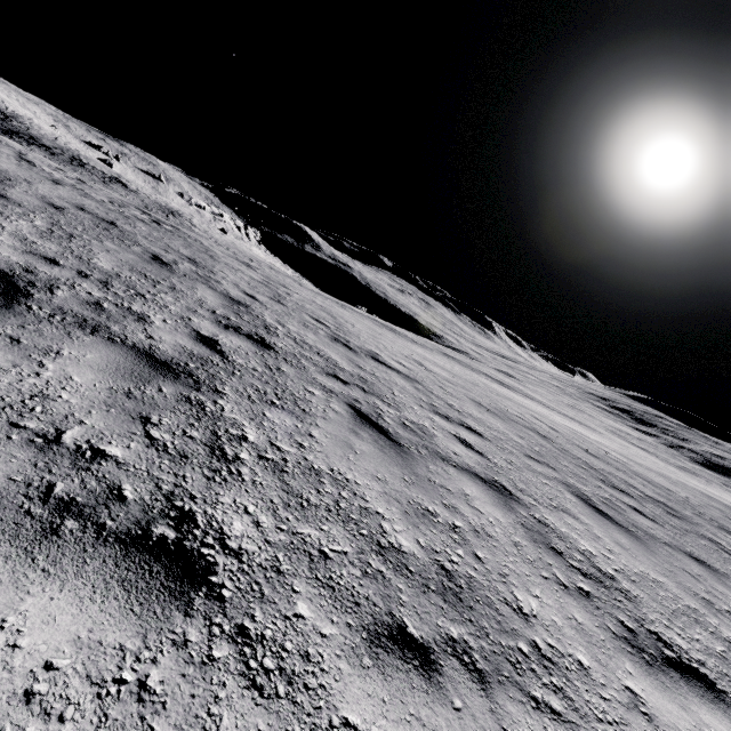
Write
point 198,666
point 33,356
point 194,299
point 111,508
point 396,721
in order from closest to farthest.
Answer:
1. point 198,666
2. point 396,721
3. point 111,508
4. point 33,356
5. point 194,299

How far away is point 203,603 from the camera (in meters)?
1.71

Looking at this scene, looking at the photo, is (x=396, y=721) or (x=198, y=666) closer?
(x=198, y=666)

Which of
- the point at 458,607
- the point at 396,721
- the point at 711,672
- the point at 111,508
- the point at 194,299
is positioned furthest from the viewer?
the point at 194,299

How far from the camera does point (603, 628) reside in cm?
298

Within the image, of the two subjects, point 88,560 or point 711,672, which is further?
point 711,672

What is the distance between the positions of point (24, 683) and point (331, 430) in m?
2.94

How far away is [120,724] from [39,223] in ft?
24.2

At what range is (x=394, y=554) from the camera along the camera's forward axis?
2.63 m

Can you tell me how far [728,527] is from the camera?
9.88 metres

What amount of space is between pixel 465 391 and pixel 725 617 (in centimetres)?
685

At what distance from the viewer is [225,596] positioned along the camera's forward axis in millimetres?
1788

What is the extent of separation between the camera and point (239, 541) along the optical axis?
6.95 feet

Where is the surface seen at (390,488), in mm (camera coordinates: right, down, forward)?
(232, 1161, 3455)

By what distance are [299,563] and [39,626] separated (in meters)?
1.18

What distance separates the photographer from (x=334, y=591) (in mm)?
2109

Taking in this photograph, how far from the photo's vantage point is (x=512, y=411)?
11281 mm

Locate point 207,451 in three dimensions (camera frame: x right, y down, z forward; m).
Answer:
(-1.18, 0.64, 2.72)

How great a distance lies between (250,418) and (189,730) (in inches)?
92.5

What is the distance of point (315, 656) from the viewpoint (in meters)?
1.72

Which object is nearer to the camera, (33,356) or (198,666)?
(198,666)

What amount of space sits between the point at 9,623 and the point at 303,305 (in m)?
10.0

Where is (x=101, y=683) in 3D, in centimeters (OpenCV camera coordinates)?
(-93, 112, 128)
